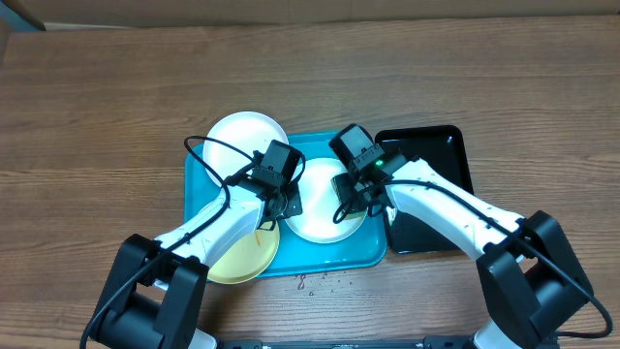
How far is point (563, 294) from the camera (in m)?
0.460
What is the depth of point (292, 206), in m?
0.817
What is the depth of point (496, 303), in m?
0.475
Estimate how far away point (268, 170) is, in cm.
70.3
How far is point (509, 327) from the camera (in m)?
0.483
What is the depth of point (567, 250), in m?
0.455
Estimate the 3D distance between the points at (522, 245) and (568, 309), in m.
0.076
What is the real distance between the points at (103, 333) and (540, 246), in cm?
47.4
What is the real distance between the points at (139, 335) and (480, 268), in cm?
35.4
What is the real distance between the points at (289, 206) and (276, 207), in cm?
15.0
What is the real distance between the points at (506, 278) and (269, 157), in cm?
39.4
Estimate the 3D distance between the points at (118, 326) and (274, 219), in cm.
39.8
